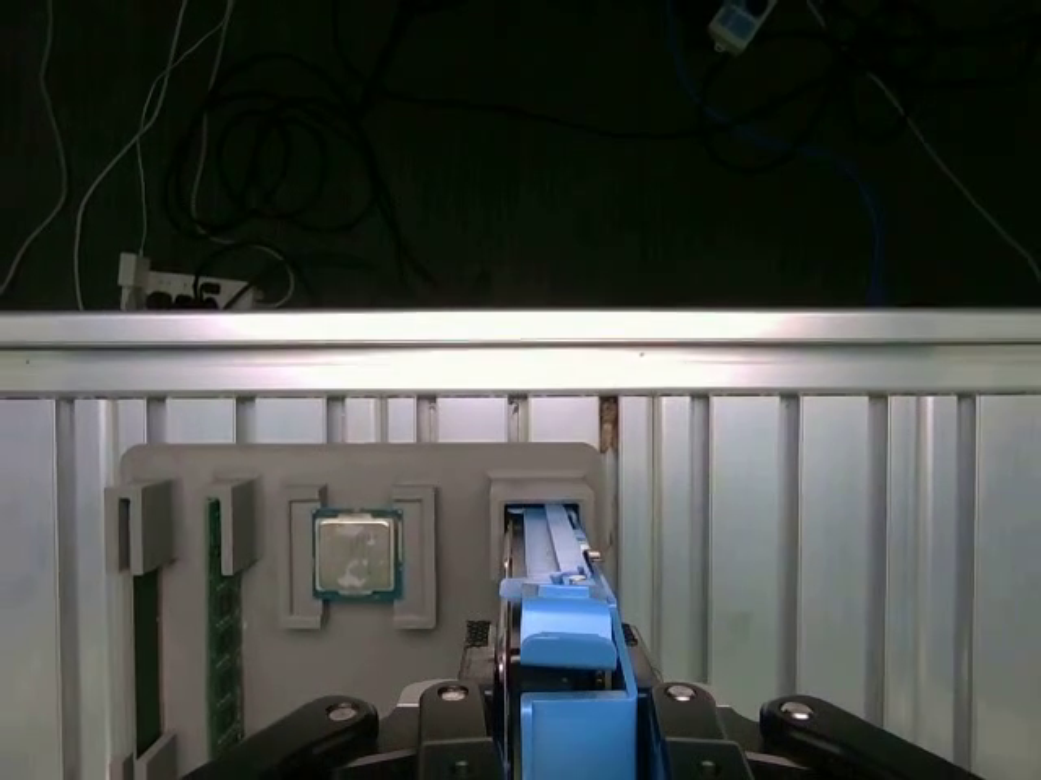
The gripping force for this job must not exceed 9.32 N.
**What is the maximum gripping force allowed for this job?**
9.32 N

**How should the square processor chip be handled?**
Hold it gently by its edges and avoid touching the contacts underneath.

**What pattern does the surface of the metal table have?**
Straight parallel grooves

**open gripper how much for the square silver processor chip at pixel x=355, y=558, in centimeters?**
3.7

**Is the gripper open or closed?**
Closed on a blue object

